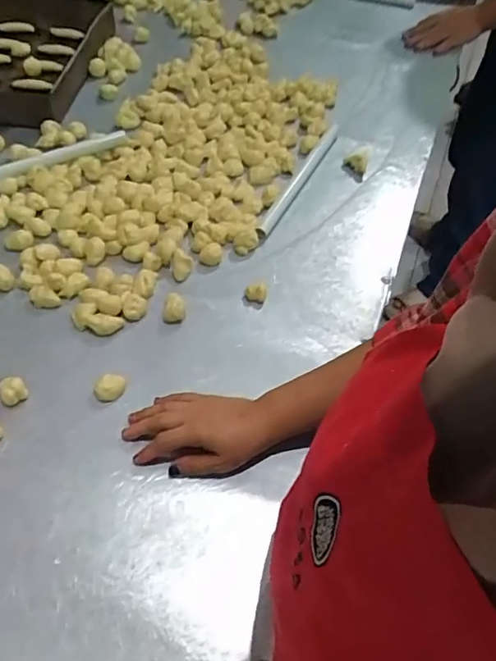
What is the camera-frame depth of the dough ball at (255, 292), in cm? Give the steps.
Opposite edges: (243, 293), (267, 293)
Actual size across the view ≈ 3.0 cm
Size in pixels = 267 − 243 = 24 px
Focal length ≈ 520 px
Depth = focal length × actual size / size in pixels = 520 × 3.0 / 24 = 65.0 cm
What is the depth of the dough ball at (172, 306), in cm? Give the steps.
Opposite edges: (173, 292), (173, 324)
Actual size across the view ≈ 4.0 cm
Size in pixels = 324 − 292 = 32 px
Depth = focal length × actual size / size in pixels = 520 × 4.0 / 32 = 65.0 cm
